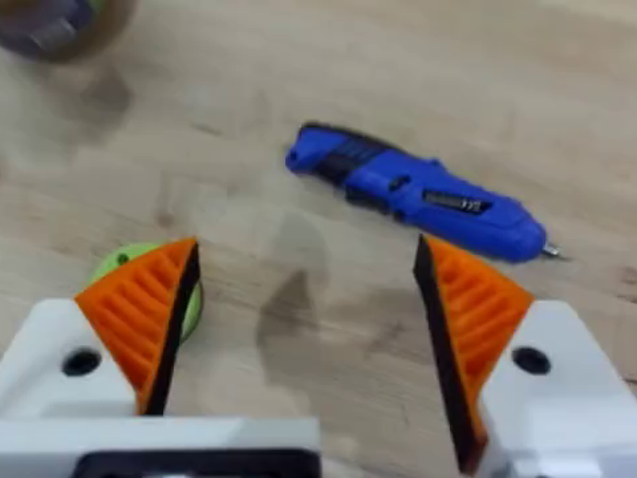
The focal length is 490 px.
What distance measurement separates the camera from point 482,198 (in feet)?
1.200

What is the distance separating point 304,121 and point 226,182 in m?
0.087

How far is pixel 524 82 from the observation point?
422mm

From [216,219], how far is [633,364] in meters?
0.347

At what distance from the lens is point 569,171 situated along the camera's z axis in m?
0.409

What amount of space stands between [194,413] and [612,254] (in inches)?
14.03

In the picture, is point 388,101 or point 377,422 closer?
point 377,422

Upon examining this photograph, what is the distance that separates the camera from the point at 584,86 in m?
0.420

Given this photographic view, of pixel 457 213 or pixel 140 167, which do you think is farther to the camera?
pixel 140 167

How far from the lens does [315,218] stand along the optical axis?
408mm

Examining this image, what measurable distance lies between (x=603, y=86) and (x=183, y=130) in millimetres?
361

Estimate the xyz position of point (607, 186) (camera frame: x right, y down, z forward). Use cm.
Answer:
(23.5, -4.3, 40.6)

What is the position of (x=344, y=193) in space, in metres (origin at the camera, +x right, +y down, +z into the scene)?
(0.021, -0.039, 0.409)

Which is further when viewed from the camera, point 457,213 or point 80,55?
point 80,55

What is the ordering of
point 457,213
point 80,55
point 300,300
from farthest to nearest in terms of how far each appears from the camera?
point 80,55, point 300,300, point 457,213

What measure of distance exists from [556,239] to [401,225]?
0.406 feet

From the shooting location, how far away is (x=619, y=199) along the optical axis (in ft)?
1.325

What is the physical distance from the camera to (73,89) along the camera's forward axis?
433mm

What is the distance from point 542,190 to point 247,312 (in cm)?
26.2

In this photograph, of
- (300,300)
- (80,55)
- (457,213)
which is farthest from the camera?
(80,55)

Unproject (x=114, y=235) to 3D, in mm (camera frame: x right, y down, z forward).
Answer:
(-175, -3, 410)

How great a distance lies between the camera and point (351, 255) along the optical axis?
403mm

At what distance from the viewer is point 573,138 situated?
41.3 cm
